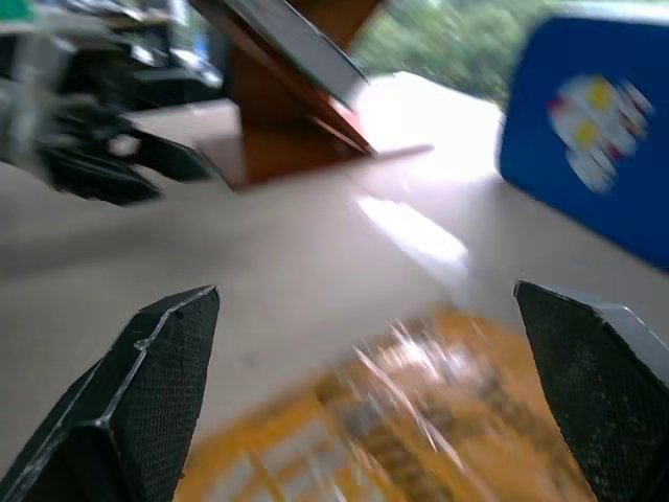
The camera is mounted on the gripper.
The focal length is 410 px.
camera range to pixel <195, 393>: 3 in.
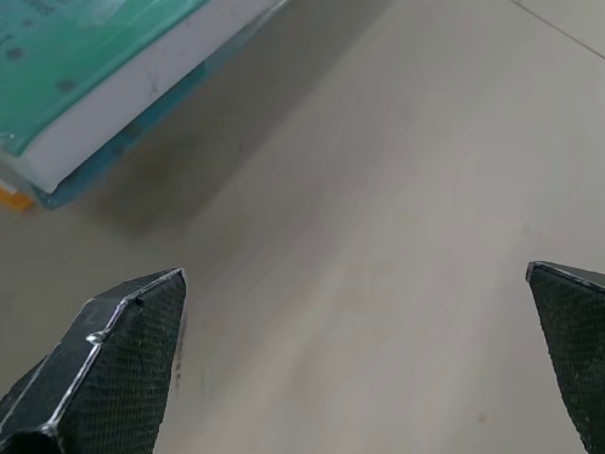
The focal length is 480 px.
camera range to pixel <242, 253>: 7 in.
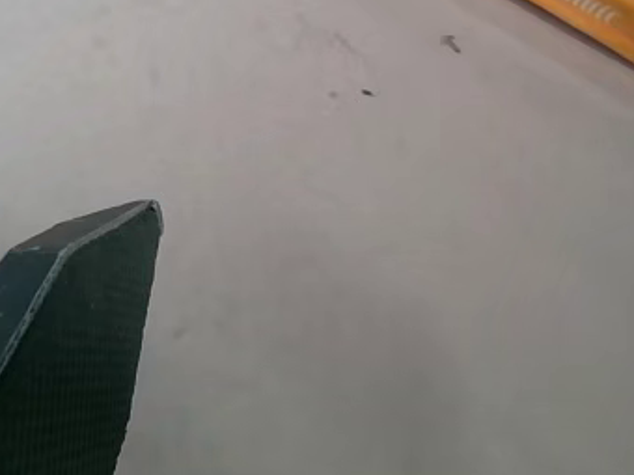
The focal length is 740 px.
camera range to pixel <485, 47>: 9 in.
